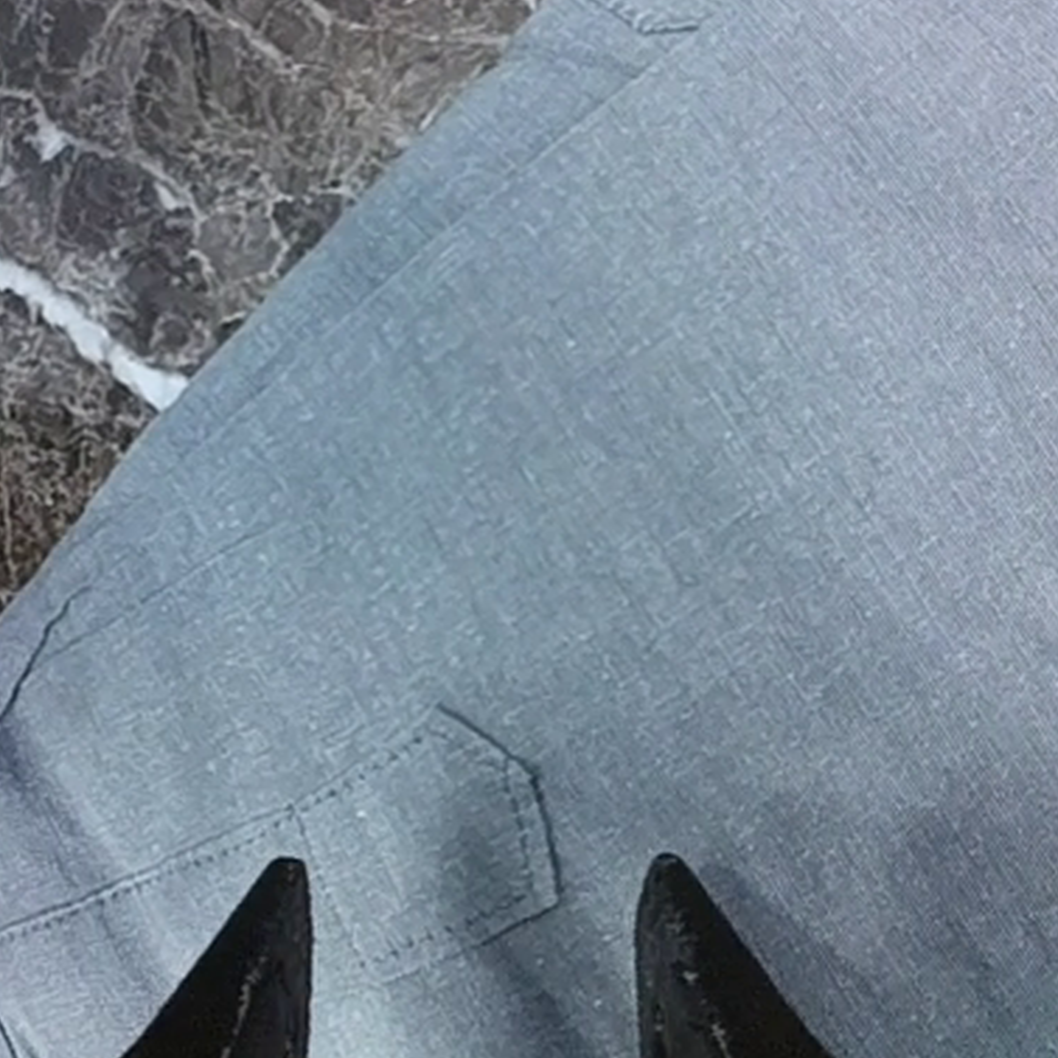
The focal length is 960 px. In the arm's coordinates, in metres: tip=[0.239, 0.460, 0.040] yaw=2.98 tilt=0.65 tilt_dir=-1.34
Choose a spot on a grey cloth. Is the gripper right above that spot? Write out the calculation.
Grey cloth: pixel (812, 458)
Going straight down, the gripper lands at: (515, 851)
Error right in the picture ≈ 0.036 m
Error up in the picture ≈ 0.048 m
Picture right, in the arm's axes = (cos(yaw), sin(yaw)) = (cos(2.98), sin(2.98)) = (-0.987, 0.161)
Picture up, in the arm's axes = (-sin(yaw), cos(yaw)) = (-0.161, -0.987)
Move = error right * picture right + error up * picture up = 0.036 * (-0.987, 0.161) + 0.048 * (-0.161, -0.987) = (-0.043, -0.042) m
Target = tip + move = (0.239, 0.460) + (-0.043, -0.042) = (0.196, 0.418) m
Distance to move = sqrt((-0.043)^2 + (-0.042)^2) = 0.060 m
Lined up (within 0.02 m)? 0.060 >= 0.02, so no
